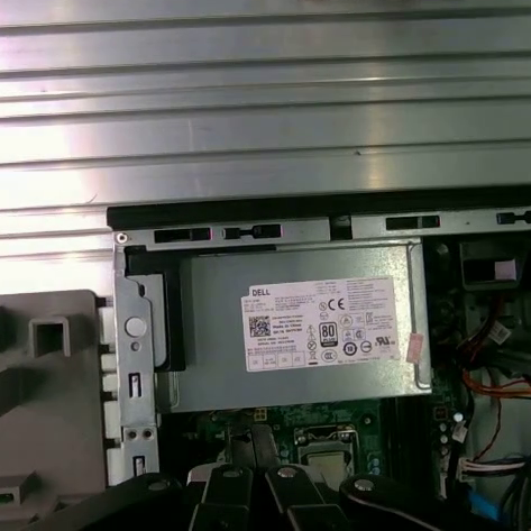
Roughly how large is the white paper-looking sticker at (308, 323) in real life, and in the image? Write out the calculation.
Actual span ≈ 7.6 cm
Opposite edges: (244, 329), (395, 317)
Span in the image = sqrt((395 - 244)^2 + (329 - 317)^2) = 151 px
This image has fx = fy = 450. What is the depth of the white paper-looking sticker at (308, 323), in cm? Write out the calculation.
Distance from the camera = focal length * actual span / span in the image = 450 * 7.6 / 151 = 22.6 cm
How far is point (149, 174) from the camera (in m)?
0.380
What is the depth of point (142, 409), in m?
0.203
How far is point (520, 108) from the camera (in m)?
0.391
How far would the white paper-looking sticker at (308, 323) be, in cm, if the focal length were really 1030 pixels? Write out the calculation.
Distance from the camera = focal length * actual span / span in the image = 1030 * 7.6 / 151 = 51.8 cm
